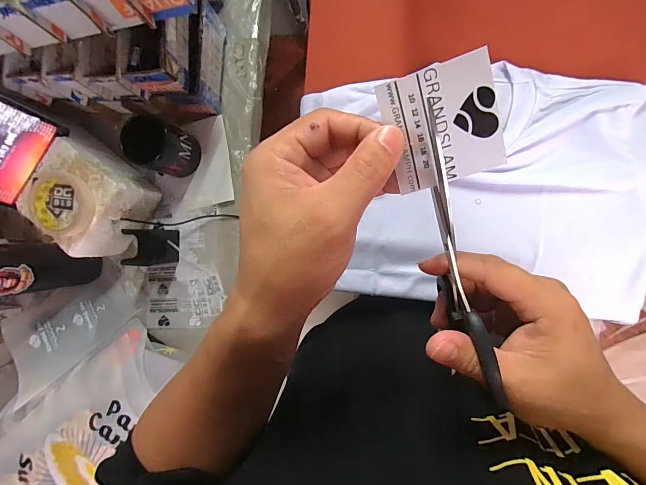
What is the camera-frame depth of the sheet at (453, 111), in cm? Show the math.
Edges: (429, 65), (458, 178)
Physical size across the line of sight ~ 6.0 cm
Apparent size = sqrt((458 - 429)**2 + (178 - 65)**2) = 117 px
Focal length ~ 340 px
Depth = focal length * physical size / apparent size = 340 * 6.0 / 117 = 17.4 cm
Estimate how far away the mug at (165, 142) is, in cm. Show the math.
Edges: (120, 131), (199, 161)
Physical size across the line of sight ~ 13.9 cm
Apparent size = sqrt((199 - 120)**2 + (161 - 131)**2) = 85 px
Depth = focal length * physical size / apparent size = 340 * 13.9 / 85 = 55.6 cm
